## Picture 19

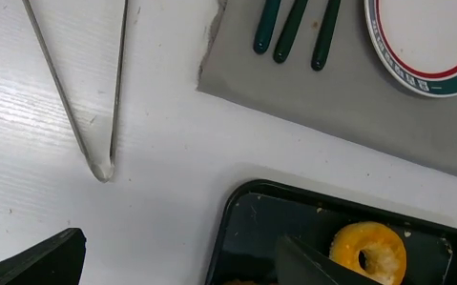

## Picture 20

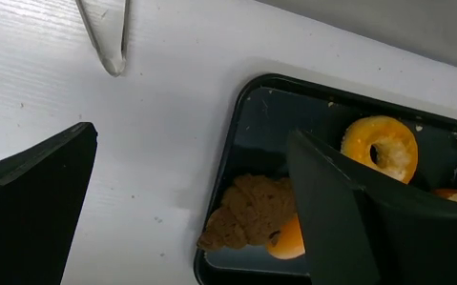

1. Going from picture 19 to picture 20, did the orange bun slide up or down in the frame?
up
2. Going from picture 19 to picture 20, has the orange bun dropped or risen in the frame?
risen
